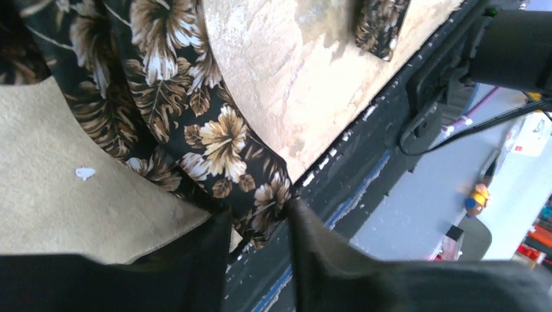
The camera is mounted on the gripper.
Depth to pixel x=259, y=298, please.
approx. 0.206 m
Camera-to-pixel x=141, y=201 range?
approx. 0.118 m
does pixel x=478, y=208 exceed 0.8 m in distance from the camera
nope
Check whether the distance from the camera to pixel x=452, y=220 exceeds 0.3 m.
yep
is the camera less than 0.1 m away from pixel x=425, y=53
nope
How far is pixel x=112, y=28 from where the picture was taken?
approx. 0.077 m
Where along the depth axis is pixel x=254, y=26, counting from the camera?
approx. 0.120 m
